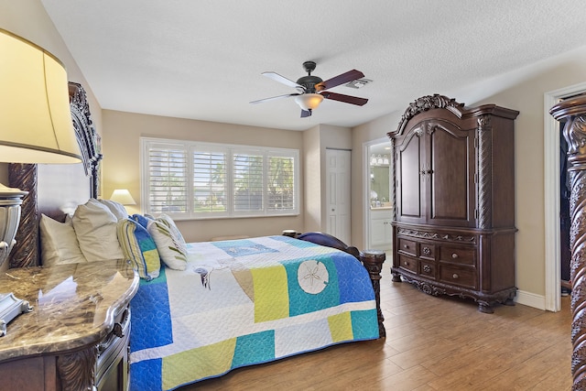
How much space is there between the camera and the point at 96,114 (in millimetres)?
4035

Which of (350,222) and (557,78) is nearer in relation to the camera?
(557,78)

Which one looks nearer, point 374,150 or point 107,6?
point 107,6

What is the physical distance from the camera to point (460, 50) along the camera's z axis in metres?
2.79

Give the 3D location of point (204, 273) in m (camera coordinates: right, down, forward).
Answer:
(-0.62, 0.54, 2.07)

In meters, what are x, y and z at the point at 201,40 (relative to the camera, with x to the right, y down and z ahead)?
(-0.79, -1.34, 2.56)

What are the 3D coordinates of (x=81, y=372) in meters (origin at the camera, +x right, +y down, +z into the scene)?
(-0.51, 0.43, 0.72)

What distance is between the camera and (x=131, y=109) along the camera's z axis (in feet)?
14.8

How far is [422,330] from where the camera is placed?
8.79 ft

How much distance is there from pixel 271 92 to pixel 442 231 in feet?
8.80

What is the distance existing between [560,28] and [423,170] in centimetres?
175

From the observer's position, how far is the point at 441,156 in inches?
138

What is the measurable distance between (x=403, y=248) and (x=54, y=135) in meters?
3.96

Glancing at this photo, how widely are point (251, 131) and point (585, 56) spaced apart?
177 inches

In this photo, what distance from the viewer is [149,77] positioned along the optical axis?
331 cm

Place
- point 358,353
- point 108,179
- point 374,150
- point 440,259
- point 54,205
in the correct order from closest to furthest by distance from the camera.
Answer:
point 54,205
point 358,353
point 440,259
point 108,179
point 374,150

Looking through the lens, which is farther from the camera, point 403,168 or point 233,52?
point 403,168

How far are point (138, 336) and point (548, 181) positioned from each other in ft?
12.8

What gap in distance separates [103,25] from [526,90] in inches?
163

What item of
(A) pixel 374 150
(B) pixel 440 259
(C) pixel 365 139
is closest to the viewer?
(B) pixel 440 259

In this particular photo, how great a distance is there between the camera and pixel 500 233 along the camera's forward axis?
10.4 feet

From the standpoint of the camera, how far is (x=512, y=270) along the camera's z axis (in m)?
3.30

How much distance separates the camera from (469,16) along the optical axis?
225 cm
